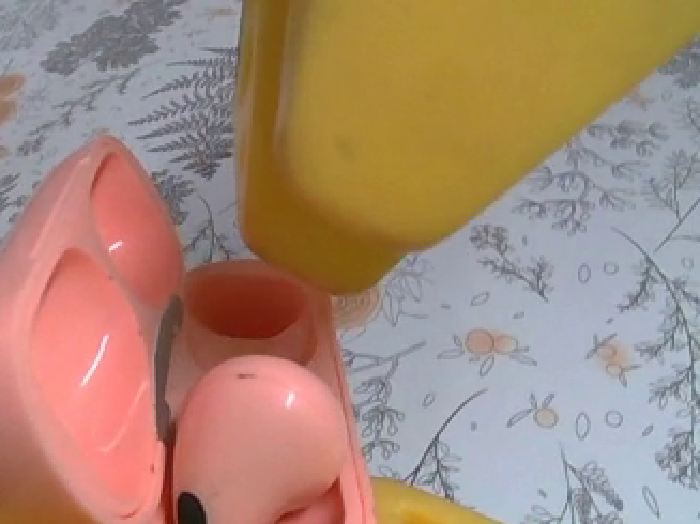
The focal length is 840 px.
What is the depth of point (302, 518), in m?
0.07
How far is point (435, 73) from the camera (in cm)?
6.0
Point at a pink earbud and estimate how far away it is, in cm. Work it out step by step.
Position in the image: (260, 445)
Endpoints: (172, 463), (343, 463)
Size in pixels = 343 - 172 = 171 px
Real size ≈ 1.5 cm
Distance from the camera = focal length × real size / size in pixels = 840 × 1.5 / 171 = 7.4 cm
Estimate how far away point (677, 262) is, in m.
0.34
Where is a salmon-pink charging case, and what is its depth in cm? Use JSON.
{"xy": [41, 381], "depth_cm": 6.3}
